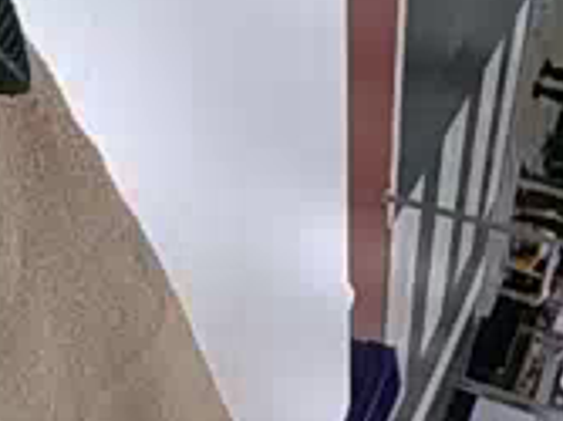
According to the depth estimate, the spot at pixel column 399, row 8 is 3.1 m from the camera.
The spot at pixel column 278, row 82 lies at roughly 0.5 m from the camera.
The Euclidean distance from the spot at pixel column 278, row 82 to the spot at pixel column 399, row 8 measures 2.8 m.
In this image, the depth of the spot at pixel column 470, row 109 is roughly 4.8 m.
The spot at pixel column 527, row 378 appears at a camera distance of 8.1 m.
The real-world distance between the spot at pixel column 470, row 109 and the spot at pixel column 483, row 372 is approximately 4.4 m.
